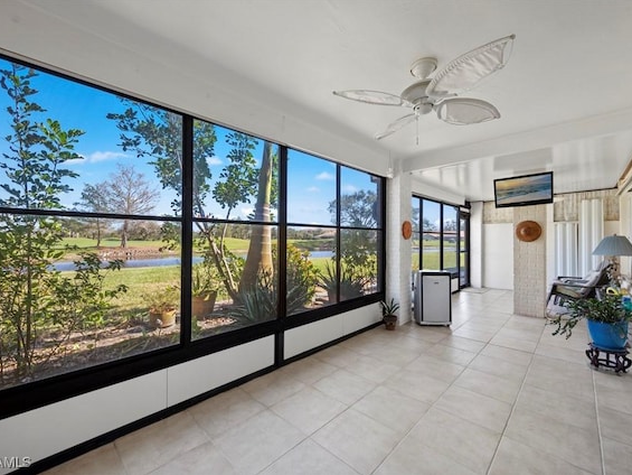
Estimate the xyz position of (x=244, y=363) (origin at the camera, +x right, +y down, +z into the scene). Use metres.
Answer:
(-0.76, 1.33, 2.97)

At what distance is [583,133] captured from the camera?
342 cm

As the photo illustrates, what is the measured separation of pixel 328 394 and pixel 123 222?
2411 mm

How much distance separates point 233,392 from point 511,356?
3458 millimetres

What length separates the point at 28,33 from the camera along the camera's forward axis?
173 centimetres

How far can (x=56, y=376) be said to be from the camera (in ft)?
6.36

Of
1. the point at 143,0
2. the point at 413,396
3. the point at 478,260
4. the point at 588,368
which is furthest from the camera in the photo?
the point at 478,260

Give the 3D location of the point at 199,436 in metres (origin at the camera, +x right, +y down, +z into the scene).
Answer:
(-0.90, 1.53, 2.16)

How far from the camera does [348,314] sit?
435cm

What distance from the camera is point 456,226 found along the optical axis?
8452 mm

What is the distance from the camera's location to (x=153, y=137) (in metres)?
2.42

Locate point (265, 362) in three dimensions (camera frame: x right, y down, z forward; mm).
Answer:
(-572, 1412, 3178)

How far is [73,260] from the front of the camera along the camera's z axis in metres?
2.03

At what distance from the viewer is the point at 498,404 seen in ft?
8.47

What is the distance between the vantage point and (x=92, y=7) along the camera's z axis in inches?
69.3

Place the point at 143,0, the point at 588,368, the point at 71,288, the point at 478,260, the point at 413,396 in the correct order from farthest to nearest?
the point at 478,260
the point at 588,368
the point at 413,396
the point at 71,288
the point at 143,0

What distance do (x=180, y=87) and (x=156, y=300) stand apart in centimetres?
186

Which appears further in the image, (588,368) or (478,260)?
(478,260)

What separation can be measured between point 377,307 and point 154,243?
12.3 feet

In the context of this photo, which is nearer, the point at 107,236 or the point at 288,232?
the point at 107,236

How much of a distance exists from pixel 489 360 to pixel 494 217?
21.0ft

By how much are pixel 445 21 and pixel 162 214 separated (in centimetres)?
259
